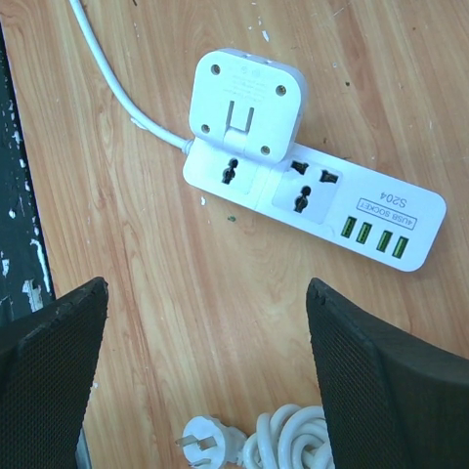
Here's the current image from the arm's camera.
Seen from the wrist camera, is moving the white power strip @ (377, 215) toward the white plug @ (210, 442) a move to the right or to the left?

Left.

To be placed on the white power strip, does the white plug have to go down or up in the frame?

Up.

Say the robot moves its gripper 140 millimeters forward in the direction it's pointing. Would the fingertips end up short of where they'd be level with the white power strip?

No.

